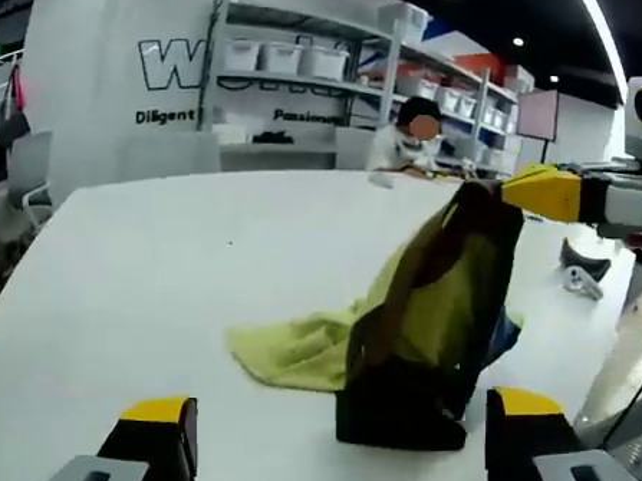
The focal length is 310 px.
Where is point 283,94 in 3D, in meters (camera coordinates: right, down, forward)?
(-0.369, -1.416, 2.694)

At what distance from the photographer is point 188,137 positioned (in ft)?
3.706

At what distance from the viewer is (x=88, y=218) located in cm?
60.9

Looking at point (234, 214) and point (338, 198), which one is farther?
point (338, 198)

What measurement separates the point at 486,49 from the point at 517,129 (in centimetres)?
302.8

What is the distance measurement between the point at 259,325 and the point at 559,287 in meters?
0.672

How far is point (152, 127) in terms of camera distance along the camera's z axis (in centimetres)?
221.5

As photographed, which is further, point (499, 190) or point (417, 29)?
point (417, 29)

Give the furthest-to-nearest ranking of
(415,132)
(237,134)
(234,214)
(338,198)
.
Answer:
(237,134), (415,132), (338,198), (234,214)

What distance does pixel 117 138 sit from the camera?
81.04 inches

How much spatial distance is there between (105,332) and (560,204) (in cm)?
46.6

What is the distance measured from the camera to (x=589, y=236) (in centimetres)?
111.1

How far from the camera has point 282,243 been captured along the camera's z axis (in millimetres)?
596

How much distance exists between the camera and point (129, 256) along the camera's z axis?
47.9 centimetres

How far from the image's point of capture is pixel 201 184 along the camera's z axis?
0.930 metres

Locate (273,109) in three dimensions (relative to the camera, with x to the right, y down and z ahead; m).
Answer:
(-0.460, -1.254, 2.714)

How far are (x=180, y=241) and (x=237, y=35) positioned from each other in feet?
8.354

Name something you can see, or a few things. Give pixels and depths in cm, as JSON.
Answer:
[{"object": "person", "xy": [418, 128], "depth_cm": 161.8}, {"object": "white table", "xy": [155, 260], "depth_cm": 47.8}]
